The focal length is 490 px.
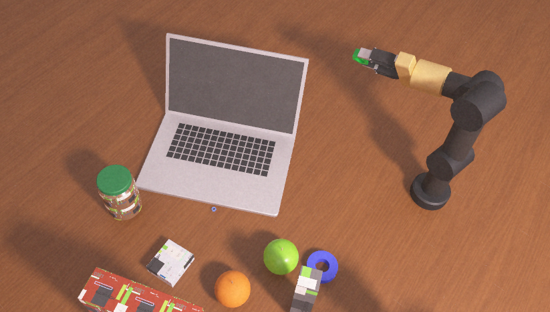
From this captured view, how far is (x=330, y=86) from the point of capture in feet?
4.684

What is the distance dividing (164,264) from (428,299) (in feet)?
1.925

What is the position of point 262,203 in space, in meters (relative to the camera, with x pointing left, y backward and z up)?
(0.031, -1.184, -0.114)

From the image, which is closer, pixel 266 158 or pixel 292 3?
pixel 266 158

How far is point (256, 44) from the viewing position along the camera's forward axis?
1.510 metres

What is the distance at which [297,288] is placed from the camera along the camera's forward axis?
89.8 centimetres

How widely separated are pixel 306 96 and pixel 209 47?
33.0 cm

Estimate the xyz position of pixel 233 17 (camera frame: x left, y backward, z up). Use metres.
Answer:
(0.134, -1.574, 0.445)

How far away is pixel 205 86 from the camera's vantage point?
126.5 centimetres

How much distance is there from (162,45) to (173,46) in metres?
0.283

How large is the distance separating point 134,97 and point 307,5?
65.6 cm

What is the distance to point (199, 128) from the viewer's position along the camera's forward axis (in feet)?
4.263

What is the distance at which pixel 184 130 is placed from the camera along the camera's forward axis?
4.246 feet

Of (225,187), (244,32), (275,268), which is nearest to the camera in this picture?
(275,268)

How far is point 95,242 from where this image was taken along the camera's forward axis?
1.118m

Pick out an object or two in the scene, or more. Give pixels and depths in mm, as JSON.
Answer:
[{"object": "jar", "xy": [119, 192], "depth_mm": 1053}, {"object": "box", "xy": [305, 291], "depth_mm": 901}]

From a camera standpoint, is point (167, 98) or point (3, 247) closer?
point (3, 247)

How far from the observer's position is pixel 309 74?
1449 mm
